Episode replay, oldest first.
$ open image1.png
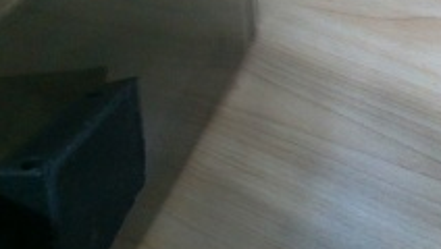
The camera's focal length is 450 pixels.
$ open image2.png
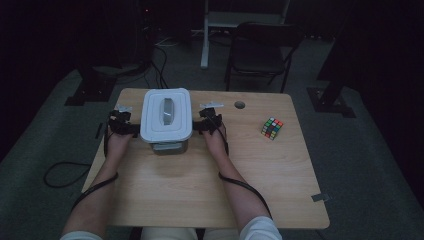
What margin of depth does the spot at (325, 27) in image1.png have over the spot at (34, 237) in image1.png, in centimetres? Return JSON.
{"result_cm": 11.0}

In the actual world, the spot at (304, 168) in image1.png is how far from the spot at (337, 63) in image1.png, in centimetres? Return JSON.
{"result_cm": 4.6}

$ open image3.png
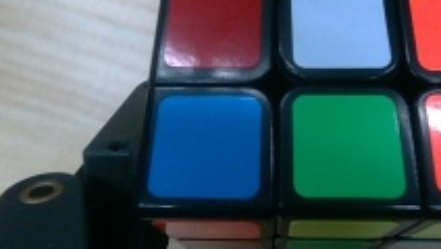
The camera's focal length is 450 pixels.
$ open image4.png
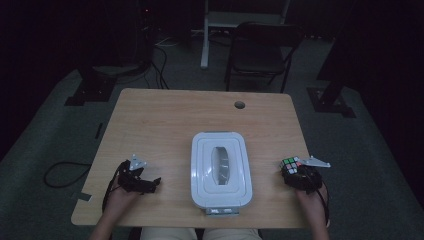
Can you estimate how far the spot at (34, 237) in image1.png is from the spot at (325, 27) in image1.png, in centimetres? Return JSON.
{"result_cm": 14.2}

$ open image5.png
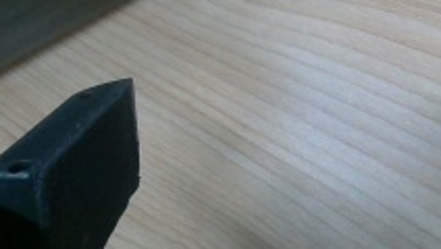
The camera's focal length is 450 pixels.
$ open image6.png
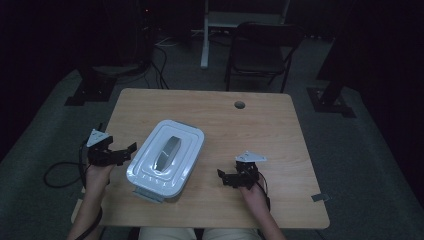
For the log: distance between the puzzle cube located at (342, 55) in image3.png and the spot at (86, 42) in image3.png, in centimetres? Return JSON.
{"result_cm": 11.3}

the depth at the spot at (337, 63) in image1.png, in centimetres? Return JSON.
{"result_cm": 17.0}

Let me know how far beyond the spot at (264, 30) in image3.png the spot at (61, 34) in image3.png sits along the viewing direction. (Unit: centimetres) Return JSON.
{"result_cm": 8.9}

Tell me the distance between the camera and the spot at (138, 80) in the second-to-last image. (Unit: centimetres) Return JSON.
{"result_cm": 16.9}

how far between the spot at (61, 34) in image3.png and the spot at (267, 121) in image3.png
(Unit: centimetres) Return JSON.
{"result_cm": 11.8}

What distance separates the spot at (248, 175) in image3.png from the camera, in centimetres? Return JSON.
{"result_cm": 6.3}

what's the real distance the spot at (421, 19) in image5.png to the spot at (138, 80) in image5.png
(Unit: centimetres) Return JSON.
{"result_cm": 10.4}

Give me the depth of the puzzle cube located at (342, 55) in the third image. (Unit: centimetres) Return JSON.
{"result_cm": 6.7}

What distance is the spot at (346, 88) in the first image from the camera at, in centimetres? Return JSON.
{"result_cm": 16.3}

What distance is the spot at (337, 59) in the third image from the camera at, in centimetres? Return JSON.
{"result_cm": 6.7}

